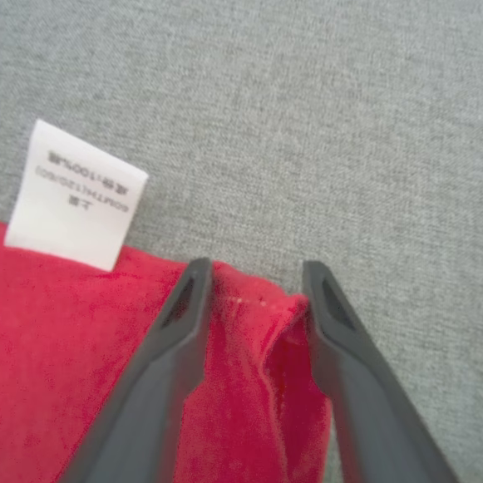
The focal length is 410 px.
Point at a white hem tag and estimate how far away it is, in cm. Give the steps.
Position in the image: (75, 194)
Edges: (20, 181), (135, 211)
Size in the image = √((135 - 20)² + (211 - 181)²) = 119 px
True size ≈ 2.6 cm
Distance from the camera = focal length · true size / size in the image = 410 · 2.6 / 119 = 9.0 cm
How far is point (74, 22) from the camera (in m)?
0.14
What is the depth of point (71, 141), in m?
0.09
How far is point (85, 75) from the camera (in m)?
0.13
